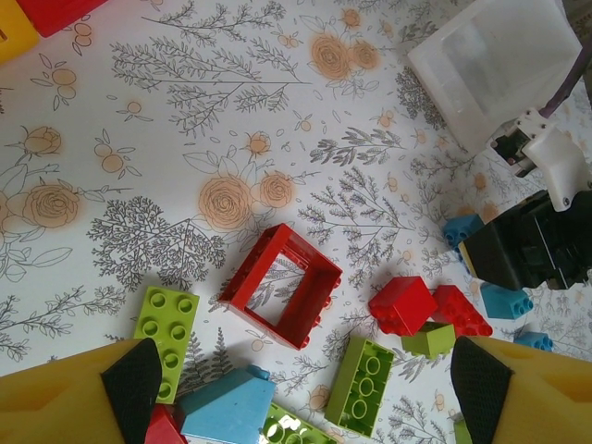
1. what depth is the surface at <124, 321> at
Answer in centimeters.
approximately 22.0 cm
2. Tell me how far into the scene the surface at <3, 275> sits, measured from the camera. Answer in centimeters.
approximately 19.7 cm
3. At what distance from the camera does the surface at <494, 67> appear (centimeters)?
approximately 44.8 cm
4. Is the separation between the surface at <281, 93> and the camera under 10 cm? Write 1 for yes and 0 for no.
0
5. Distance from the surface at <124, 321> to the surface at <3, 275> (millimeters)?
approximately 68 mm
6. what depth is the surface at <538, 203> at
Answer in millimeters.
approximately 268 mm
